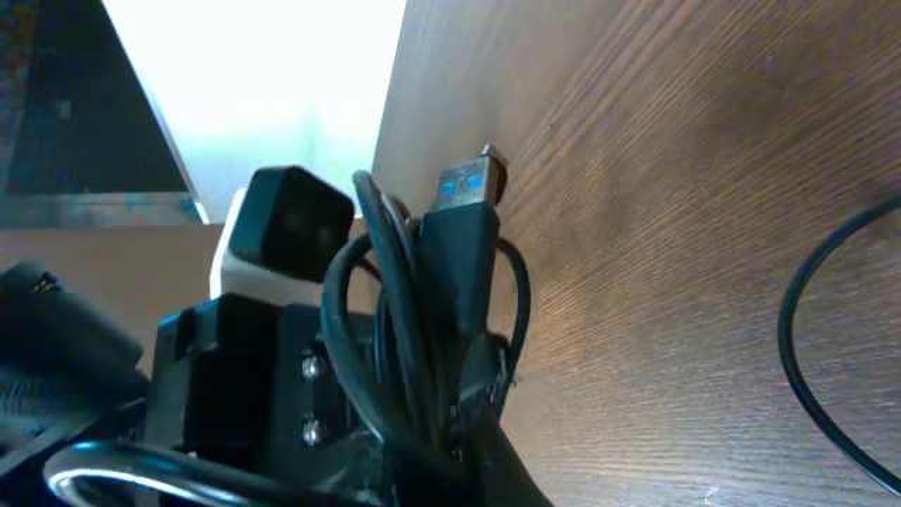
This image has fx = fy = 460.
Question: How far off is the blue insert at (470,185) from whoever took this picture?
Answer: Approx. 11.6 cm.

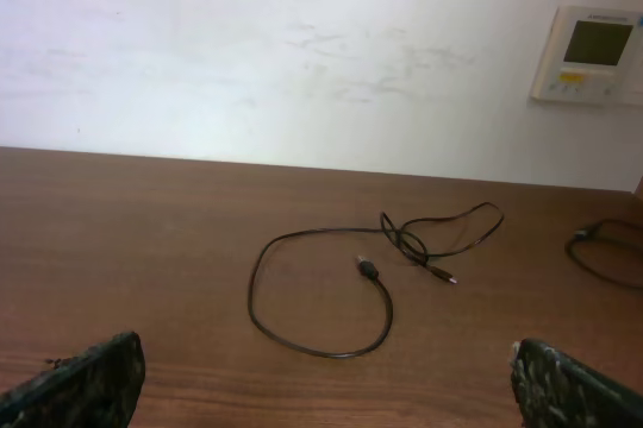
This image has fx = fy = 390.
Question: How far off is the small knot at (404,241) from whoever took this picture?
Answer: Approx. 45.6 cm.

